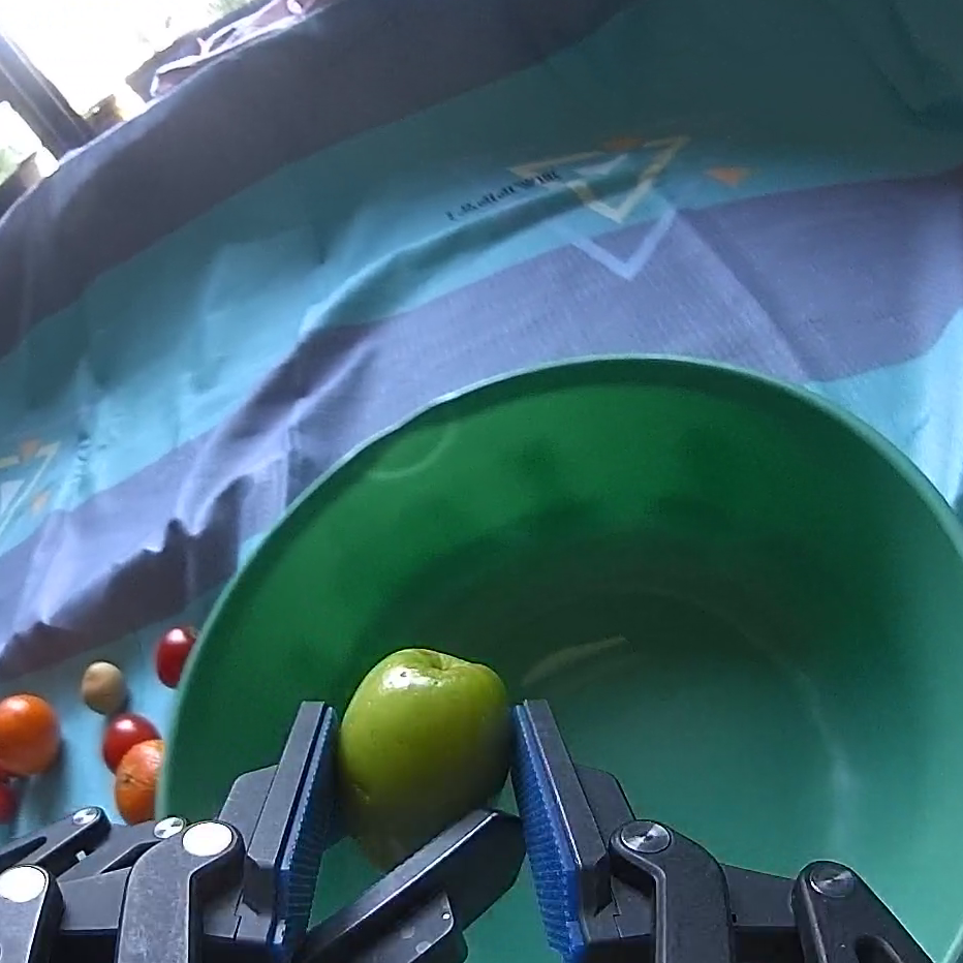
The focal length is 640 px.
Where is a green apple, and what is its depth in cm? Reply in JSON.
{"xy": [425, 743], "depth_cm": 10.7}
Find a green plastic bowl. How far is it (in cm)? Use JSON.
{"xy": [746, 609], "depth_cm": 18.3}
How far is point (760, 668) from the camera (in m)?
0.173
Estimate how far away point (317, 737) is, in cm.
10.9
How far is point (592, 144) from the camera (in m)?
0.402
